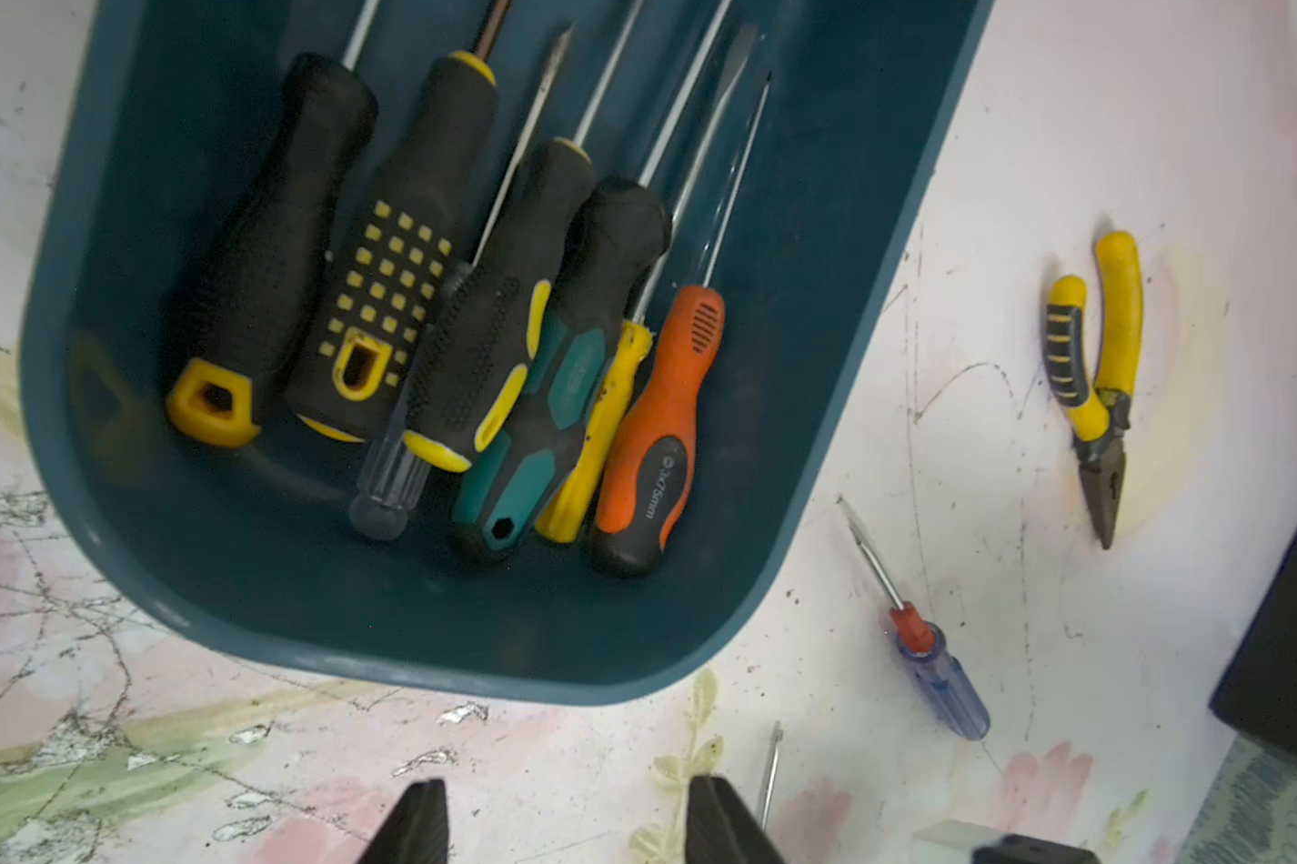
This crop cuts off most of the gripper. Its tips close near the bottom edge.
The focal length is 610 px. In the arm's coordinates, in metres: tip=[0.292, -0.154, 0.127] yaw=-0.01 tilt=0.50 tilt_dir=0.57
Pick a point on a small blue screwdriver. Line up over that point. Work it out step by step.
Small blue screwdriver: pixel (935, 676)
Where the gripper would land: (483, 673)
Offset right in the picture ≈ 0.235 m
Offset up in the picture ≈ -0.081 m
Picture right, in the arm's axes = (cos(yaw), sin(yaw)) = (cos(-0.01), sin(-0.01)) = (1.000, -0.010)
Picture up, in the arm's axes = (-sin(yaw), cos(yaw)) = (0.010, 1.000)
Move = offset right · picture right + offset up · picture up = 0.235 · (1.000, -0.010) + (-0.081) · (0.010, 1.000) = (0.234, -0.083) m
New position = tip + move = (0.292, -0.154) + (0.234, -0.083) = (0.526, -0.237) m
Length of the move = √(0.234² + (-0.083)²) = 0.248 m
Lined up before the move (within 0.02 m)? 0.248 ≥ 0.02, so no
